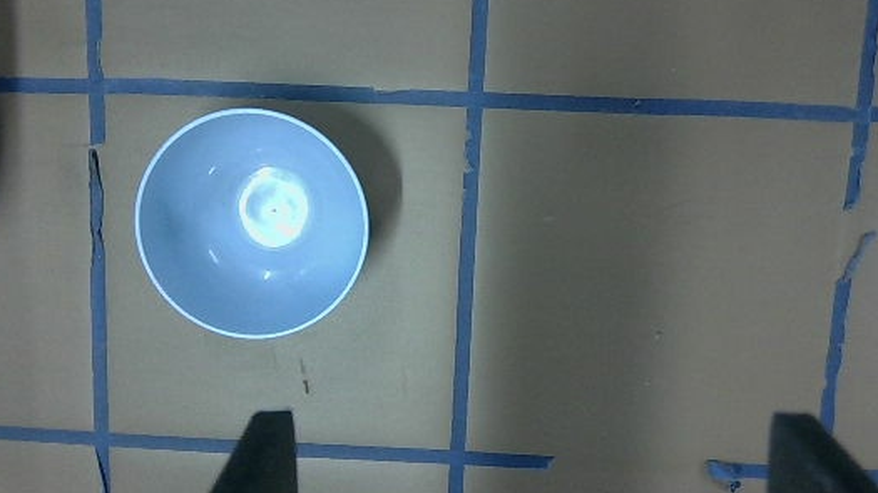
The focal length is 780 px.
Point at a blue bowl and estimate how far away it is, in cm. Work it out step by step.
Position in the image: (253, 221)
Edge pixels: (136, 223), (367, 223)
Apparent size = 367 - 136 = 231 px
Real size ≈ 13.4 cm
Distance = focal length * real size / apparent size = 780 * 13.4 / 231 = 45.2 cm
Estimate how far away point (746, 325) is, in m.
0.502
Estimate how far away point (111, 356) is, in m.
0.523
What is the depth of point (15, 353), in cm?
52.5
